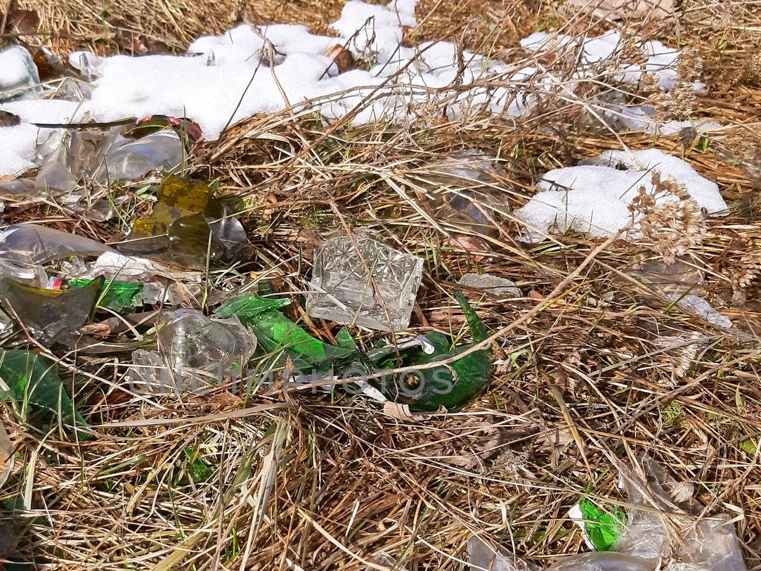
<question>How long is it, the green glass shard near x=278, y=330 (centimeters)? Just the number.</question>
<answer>8.9</answer>
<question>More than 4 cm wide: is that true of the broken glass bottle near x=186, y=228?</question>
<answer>yes</answer>
